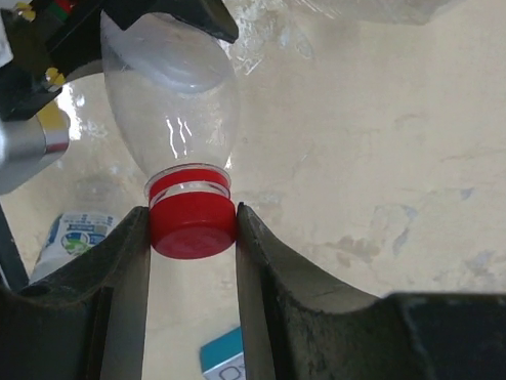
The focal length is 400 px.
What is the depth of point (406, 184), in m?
0.46
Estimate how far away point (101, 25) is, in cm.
17.1
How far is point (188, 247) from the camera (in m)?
0.14
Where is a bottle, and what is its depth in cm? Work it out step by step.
Location: (170, 75)
Edge pixels: (125, 141), (238, 118)
Size in pixels = sqrt((238 - 125)^2 + (141 - 118)^2) = 115 px
Real size ≈ 4.9 cm
Distance from the camera = focal length * real size / size in pixels = 400 * 4.9 / 115 = 17.0 cm
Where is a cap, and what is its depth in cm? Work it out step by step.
Location: (193, 221)
Edge pixels: (191, 165), (193, 258)
Size in pixels = sqrt((193 - 191)^2 + (258 - 165)^2) = 93 px
Real size ≈ 3.4 cm
Distance from the camera = focal length * real size / size in pixels = 400 * 3.4 / 93 = 14.6 cm
